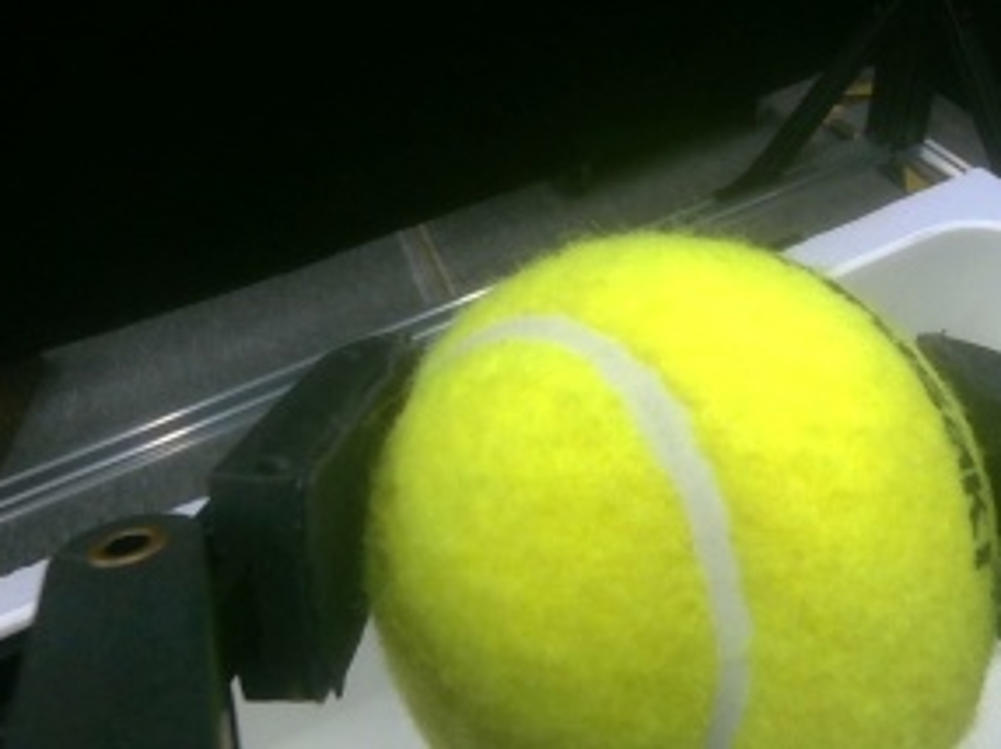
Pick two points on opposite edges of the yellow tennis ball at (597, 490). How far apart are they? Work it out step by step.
Physical size: about 6.1 cm
Opposite edges: (372, 490), (988, 490)
Size in pixels = 988 - 372 = 616 px
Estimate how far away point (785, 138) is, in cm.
133.8
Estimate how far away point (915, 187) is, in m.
1.362
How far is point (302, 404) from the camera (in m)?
0.081
